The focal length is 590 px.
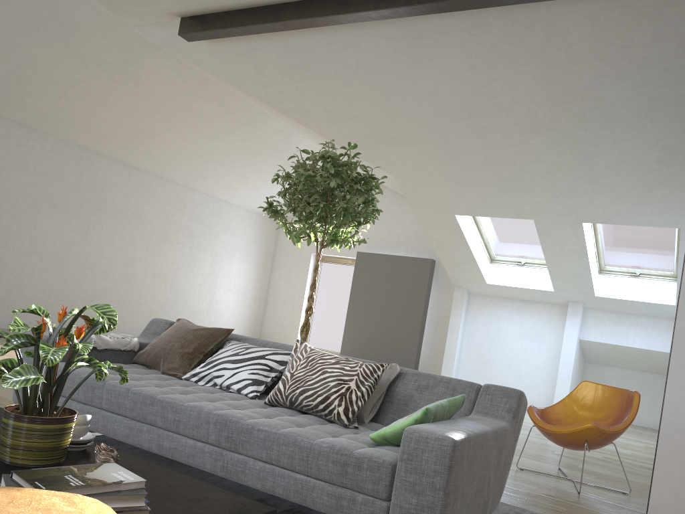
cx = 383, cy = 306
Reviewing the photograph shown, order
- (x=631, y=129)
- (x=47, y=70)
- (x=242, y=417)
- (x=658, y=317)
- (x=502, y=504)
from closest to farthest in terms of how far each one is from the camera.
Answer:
1. (x=242, y=417)
2. (x=502, y=504)
3. (x=631, y=129)
4. (x=47, y=70)
5. (x=658, y=317)

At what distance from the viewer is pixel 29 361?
316 cm

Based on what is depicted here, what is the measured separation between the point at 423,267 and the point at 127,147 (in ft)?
17.3

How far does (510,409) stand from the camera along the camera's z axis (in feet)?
8.96

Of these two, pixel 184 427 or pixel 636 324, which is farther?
pixel 636 324

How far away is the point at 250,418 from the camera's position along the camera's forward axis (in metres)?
2.51

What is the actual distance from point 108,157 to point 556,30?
23.4ft

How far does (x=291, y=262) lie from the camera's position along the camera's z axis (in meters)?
12.7

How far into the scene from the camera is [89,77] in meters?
7.29

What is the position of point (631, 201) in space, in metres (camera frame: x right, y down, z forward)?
(2.69, -1.13, 6.44)

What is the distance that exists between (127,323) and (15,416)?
28.9 ft

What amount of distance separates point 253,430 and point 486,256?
282 inches

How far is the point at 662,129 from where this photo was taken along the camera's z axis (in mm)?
5401

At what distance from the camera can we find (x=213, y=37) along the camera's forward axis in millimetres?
5987

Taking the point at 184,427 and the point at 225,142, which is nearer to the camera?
the point at 184,427

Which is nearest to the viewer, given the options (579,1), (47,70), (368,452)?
(368,452)

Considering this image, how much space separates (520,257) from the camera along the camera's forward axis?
9.05m

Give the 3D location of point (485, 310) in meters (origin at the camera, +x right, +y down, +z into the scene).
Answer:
(1.66, 0.08, 9.72)

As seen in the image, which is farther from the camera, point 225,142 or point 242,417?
point 225,142

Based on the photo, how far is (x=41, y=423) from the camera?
166 cm

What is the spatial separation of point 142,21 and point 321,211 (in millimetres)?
4172

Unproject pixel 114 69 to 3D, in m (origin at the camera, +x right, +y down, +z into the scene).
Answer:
(-3.28, -2.88, 7.24)

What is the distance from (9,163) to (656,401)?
32.4ft
